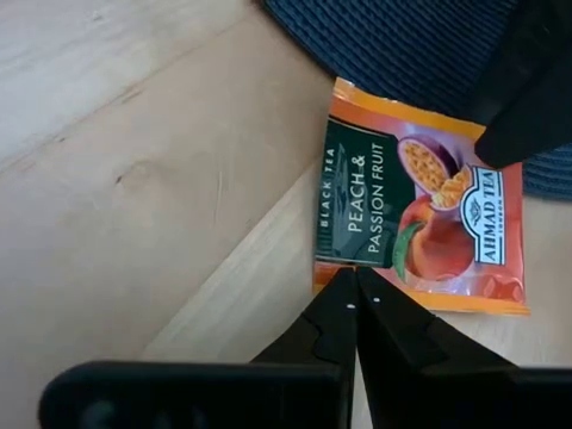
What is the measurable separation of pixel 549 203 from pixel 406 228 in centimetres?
7.7

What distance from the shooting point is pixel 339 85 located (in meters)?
0.12

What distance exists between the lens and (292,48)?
125 mm

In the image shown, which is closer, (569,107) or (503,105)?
(569,107)

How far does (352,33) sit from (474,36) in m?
0.06

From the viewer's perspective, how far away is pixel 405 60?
0.13 meters

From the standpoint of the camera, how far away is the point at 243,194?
0.10 metres

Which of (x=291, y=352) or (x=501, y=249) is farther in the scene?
(x=501, y=249)

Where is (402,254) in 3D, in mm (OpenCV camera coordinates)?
(32, 11, 105)

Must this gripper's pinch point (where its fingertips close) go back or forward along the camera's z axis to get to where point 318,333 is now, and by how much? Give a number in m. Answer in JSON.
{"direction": "back", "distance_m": 0.042}

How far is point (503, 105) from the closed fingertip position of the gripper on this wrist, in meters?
0.08

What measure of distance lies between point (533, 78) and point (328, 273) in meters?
0.08

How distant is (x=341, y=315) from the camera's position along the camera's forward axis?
0.07 m

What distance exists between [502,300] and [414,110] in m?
0.06

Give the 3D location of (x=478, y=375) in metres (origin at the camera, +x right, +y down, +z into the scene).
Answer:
(0.020, 0.017, 0.039)

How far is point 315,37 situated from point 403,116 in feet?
0.12

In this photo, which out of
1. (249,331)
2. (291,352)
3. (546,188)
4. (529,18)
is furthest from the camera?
(546,188)

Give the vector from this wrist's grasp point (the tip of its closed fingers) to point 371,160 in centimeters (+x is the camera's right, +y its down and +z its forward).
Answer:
(0.8, -3.6, 0.1)

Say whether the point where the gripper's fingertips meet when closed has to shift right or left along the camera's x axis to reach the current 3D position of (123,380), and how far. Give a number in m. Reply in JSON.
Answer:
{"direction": "left", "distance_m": 0.031}

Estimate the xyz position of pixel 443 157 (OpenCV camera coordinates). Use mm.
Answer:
(49, -17, 116)

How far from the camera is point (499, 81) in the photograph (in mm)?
124

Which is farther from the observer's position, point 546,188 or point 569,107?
point 546,188

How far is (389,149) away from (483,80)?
4.7cm

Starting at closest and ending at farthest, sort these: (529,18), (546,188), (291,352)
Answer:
(291,352)
(529,18)
(546,188)

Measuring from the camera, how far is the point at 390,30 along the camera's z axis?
0.13 metres

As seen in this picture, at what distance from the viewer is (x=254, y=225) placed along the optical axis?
0.10 m

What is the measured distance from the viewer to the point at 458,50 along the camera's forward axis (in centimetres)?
14.1
